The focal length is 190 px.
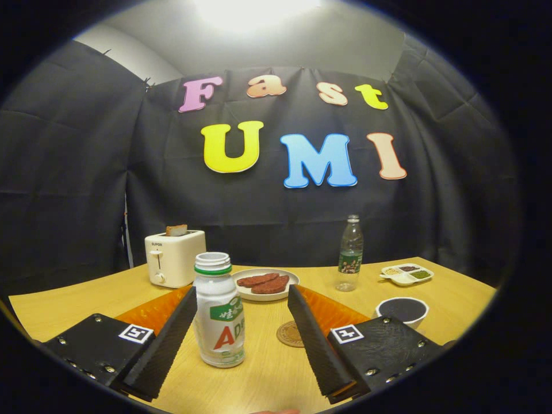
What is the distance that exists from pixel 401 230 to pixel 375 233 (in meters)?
0.151

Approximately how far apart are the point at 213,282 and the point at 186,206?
29.23 inches

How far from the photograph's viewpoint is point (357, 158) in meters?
0.807

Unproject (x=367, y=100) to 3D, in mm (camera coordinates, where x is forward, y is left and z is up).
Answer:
(829, -556, 702)

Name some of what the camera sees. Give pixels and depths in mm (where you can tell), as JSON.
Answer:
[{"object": "small compartment tray", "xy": [406, 274]}, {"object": "orange mat", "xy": [156, 310], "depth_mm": 82}, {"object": "round cork coaster", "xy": [287, 335], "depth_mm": 229}, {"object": "white cup", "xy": [403, 310]}, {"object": "wooden table", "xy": [64, 307]}, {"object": "clear water bottle", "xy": [350, 253]}]

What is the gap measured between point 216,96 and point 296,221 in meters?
0.894

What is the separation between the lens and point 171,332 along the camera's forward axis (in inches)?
2.63

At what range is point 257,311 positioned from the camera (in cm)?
31.8

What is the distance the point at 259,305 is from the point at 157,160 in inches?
34.60

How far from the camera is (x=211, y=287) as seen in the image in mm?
142

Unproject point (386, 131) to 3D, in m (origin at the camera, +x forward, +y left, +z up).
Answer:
(0.804, -0.607, 0.459)

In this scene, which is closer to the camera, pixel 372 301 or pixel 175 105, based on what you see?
pixel 372 301

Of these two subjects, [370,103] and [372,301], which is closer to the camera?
[372,301]

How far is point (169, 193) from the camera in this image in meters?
0.784

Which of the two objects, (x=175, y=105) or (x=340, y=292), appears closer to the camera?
(x=340, y=292)

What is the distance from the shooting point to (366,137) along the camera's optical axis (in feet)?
2.667

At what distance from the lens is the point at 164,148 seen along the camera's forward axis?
2.649 ft

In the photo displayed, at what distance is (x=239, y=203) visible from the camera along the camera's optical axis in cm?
80.8
